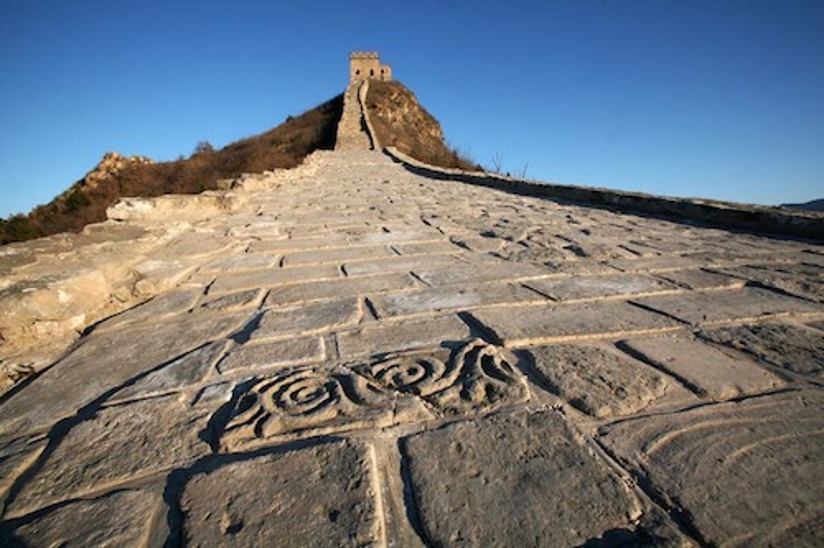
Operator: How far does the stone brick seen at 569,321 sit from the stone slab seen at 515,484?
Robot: About 464 millimetres, straight-line.
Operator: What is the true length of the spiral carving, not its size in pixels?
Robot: Somewhere around 407 millimetres.
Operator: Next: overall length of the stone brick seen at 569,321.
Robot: It measures roughly 368 millimetres.
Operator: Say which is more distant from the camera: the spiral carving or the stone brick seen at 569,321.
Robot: Farther: the stone brick
